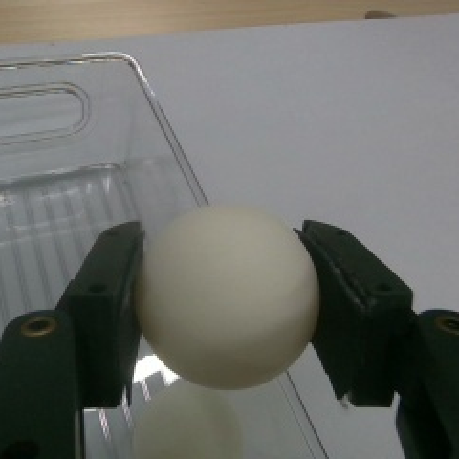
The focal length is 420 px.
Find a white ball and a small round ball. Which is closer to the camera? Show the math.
White ball: pixel (228, 285), depth: about 6.9 cm
Small round ball: pixel (188, 425), depth: about 14.0 cm
Compare the depths: 6.9 < 14.0
Closer to the camera: white ball
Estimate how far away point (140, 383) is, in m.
0.182
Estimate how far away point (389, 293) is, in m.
0.062
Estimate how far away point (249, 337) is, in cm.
7.1
